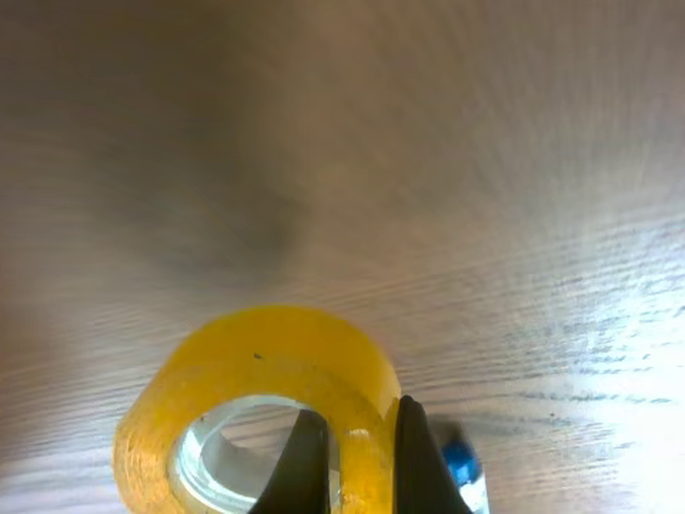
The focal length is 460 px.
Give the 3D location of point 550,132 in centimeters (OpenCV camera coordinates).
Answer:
(5.8, -3.5, 12.6)

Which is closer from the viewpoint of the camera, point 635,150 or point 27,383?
point 635,150

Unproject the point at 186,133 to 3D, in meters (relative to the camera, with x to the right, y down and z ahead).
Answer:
(-0.047, -0.037, 0.142)

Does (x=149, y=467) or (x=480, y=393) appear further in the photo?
(x=480, y=393)

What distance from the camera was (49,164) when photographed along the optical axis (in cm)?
15.2

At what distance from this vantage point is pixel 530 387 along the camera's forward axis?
0.155m

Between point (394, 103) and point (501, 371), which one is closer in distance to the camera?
point (394, 103)

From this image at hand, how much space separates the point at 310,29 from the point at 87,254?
0.106 metres

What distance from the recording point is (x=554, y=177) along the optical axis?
5.11 inches

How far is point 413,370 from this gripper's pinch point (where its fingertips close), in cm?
6.8

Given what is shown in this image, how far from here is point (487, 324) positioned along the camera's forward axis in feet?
0.488

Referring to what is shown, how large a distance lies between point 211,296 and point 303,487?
0.108 meters

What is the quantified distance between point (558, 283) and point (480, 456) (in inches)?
2.85

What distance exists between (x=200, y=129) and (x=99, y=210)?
46mm

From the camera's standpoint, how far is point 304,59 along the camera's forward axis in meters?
0.129

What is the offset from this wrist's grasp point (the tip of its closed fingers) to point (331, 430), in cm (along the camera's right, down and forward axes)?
(-0.6, -0.4, -1.2)

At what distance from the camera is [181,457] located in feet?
0.306

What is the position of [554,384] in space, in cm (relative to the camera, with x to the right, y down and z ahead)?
(7.2, 4.3, 15.3)

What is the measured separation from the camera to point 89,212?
156 millimetres

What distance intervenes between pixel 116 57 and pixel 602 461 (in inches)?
8.19

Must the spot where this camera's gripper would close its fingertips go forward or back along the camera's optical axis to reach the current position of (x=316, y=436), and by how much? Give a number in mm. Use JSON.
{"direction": "back", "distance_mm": 19}

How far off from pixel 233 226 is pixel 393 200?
0.052 meters

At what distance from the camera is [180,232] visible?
154mm

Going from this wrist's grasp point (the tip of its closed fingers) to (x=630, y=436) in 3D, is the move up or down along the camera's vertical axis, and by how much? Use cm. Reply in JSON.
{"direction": "down", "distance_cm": 2.8}

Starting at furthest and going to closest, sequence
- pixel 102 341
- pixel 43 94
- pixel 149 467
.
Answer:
1. pixel 102 341
2. pixel 43 94
3. pixel 149 467

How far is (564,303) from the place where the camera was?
0.467ft

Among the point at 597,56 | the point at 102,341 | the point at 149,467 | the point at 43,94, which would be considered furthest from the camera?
the point at 102,341
